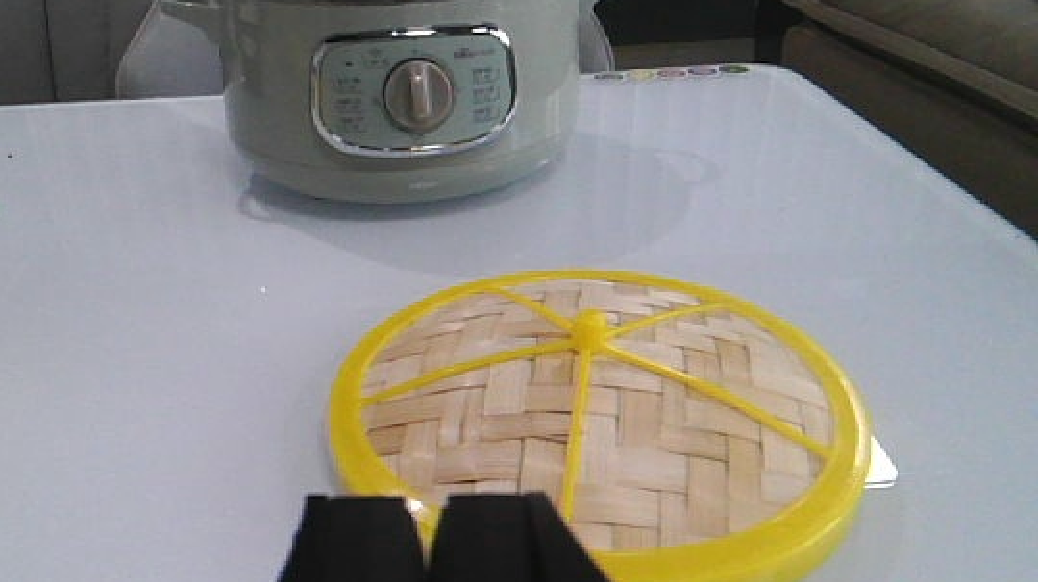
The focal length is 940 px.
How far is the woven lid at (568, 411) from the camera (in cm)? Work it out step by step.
Real size: about 21.3 cm
Edges: (366, 339), (850, 513)
Size in pixels = sqrt((850 - 366)^2 + (513 - 339)^2) = 514 px
Distance = focal length * real size / size in pixels = 940 * 21.3 / 514 = 39.0 cm
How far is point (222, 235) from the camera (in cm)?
59.6
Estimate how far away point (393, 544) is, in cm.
10.2
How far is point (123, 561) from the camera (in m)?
0.351
